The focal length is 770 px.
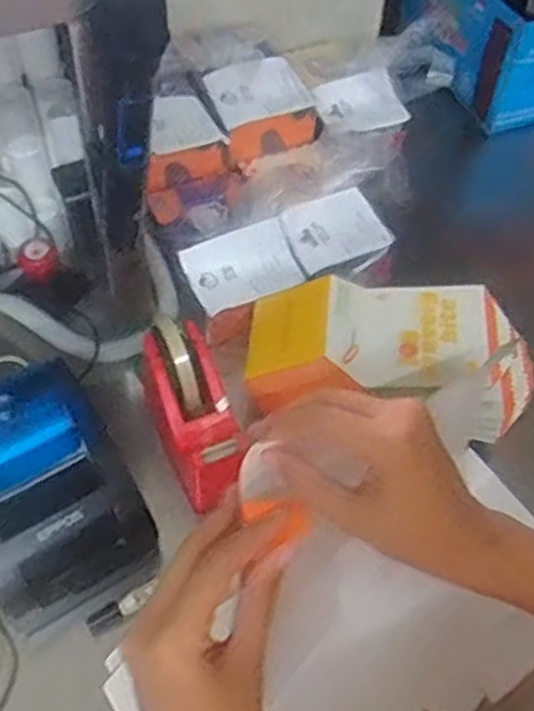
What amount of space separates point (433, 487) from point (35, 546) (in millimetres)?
339

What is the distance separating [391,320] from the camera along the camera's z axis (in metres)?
0.699

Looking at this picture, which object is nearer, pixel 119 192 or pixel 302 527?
pixel 302 527

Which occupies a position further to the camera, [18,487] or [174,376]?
[174,376]

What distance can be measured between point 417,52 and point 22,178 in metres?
0.494

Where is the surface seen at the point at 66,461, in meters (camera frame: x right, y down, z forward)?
(-0.158, 0.082, 0.622)

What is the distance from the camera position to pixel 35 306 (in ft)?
2.476

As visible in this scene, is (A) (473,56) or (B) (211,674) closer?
(B) (211,674)

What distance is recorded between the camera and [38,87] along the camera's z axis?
2.419ft

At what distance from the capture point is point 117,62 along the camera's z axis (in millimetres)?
513

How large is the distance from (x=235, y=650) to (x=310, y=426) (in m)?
0.111

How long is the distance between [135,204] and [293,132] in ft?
1.076

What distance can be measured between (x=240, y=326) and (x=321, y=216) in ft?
0.472

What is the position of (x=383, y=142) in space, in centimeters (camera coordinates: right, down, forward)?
(13.9, -25.5, 89.4)

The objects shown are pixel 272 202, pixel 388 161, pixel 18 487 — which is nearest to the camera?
pixel 18 487

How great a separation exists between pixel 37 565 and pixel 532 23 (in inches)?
31.16

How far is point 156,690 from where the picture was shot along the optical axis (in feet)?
1.160

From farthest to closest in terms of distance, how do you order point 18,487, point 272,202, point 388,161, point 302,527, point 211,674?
point 388,161, point 272,202, point 18,487, point 302,527, point 211,674

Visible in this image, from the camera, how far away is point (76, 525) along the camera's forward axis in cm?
61.2

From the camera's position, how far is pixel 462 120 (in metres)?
1.039

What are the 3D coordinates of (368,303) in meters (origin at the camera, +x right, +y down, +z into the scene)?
(0.094, -0.049, 0.705)

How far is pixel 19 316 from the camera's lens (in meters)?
0.758

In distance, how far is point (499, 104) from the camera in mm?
1011
